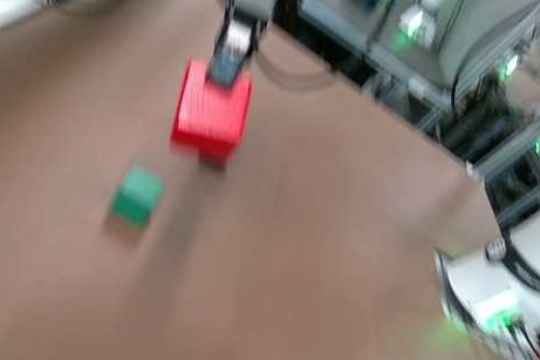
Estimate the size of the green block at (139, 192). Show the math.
Real span ~ 7.0 cm
Edges: (125, 218), (150, 173)
Span in the image = sqrt((150 - 125)**2 + (218 - 173)**2) = 51 px
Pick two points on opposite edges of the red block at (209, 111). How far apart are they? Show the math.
Real span ~ 7.9 cm
Edges: (178, 104), (245, 119)
Span in the image = sqrt((245 - 178)**2 + (119 - 104)**2) = 69 px
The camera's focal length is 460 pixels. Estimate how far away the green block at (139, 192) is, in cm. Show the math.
Depth = focal length * real span / span in the image = 460 * 7.0 / 51 = 63.1 cm
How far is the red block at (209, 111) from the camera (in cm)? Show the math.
Depth = focal length * real span / span in the image = 460 * 7.9 / 69 = 52.7 cm
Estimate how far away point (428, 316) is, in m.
0.832
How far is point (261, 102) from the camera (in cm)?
105.6
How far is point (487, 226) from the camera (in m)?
1.260
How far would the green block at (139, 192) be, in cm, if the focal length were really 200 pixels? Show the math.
Depth = focal length * real span / span in the image = 200 * 7.0 / 51 = 27.5 cm
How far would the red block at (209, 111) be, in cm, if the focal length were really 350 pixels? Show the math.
Depth = focal length * real span / span in the image = 350 * 7.9 / 69 = 40.1 cm
